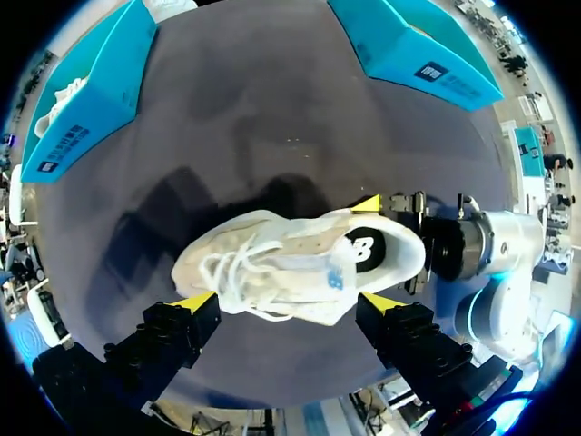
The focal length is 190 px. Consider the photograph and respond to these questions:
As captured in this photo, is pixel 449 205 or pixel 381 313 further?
pixel 449 205

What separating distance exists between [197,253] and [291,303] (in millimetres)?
111

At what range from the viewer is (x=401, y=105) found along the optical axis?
0.828ft

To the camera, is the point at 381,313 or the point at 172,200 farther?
the point at 172,200

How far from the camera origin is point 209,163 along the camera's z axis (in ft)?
0.772

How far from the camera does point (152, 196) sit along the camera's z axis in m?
0.230

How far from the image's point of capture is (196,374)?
0.265 m

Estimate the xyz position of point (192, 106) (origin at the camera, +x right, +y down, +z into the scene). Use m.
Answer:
(-0.145, -0.173, 0.222)

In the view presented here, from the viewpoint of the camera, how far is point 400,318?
0.067 m

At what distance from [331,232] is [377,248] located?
0.103 meters

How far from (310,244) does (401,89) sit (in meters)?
0.344

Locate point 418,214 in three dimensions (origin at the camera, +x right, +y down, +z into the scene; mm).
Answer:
(164, -10, 205)

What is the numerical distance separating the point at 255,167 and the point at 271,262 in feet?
0.450

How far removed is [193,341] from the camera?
0.235 ft

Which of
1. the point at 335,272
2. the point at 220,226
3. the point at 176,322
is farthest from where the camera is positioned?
the point at 220,226

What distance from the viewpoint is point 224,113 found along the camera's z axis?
230mm

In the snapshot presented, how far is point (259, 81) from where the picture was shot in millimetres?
229

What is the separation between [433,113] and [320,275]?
0.394m

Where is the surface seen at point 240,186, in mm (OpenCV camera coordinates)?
(-64, -47, 243)

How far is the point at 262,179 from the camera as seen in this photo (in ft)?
0.802

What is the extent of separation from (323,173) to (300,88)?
0.138m

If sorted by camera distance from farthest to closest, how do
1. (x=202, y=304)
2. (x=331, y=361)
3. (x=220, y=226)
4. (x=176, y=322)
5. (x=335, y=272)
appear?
(x=331, y=361) → (x=220, y=226) → (x=335, y=272) → (x=202, y=304) → (x=176, y=322)

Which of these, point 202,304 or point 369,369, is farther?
point 369,369
